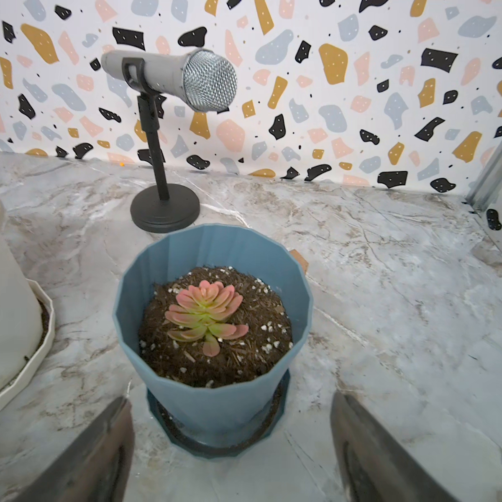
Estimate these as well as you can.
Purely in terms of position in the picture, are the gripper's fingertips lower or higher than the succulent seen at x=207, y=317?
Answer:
lower
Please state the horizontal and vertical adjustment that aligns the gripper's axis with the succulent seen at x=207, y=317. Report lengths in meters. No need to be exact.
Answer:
left: 0.02 meters, down: 0.05 meters
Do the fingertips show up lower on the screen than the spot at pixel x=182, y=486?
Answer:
no
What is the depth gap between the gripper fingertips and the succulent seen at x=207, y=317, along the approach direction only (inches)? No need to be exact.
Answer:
about 4 inches
